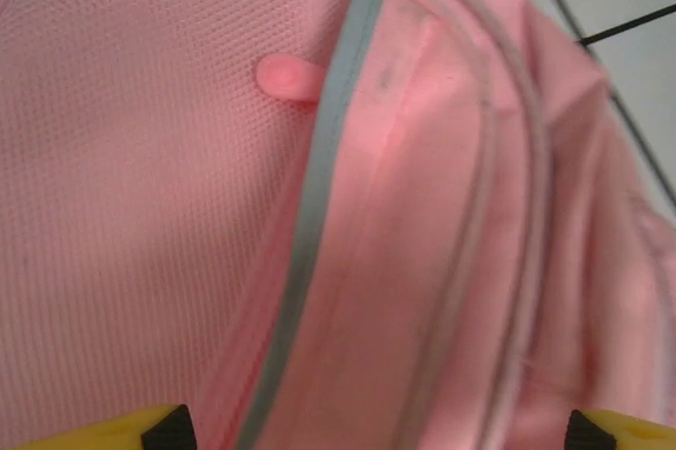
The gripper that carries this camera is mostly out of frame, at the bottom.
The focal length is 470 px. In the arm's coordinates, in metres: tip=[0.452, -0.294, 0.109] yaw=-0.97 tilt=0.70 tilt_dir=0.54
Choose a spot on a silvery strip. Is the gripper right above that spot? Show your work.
Silvery strip: pixel (305, 231)
Spot straight below the gripper: (372, 417)
Gap right in the picture ≈ -0.019 m
Gap up in the picture ≈ 0.050 m
Picture right, in the arm's axes = (cos(yaw), sin(yaw)) = (cos(-0.97), sin(-0.97)) = (0.565, -0.825)
Picture up, in the arm's axes = (-sin(yaw), cos(yaw)) = (0.825, 0.565)
Move = gap right * picture right + gap up * picture up = -0.019 * (0.565, -0.825) + 0.050 * (0.825, 0.565) = (0.031, 0.044) m
New position = tip + move = (0.452, -0.294) + (0.031, 0.044) = (0.483, -0.250) m
Length of the move = sqrt(0.031^2 + 0.044^2) = 0.054 m
Lined up (within 0.02 m)? 0.054 >= 0.02, so no
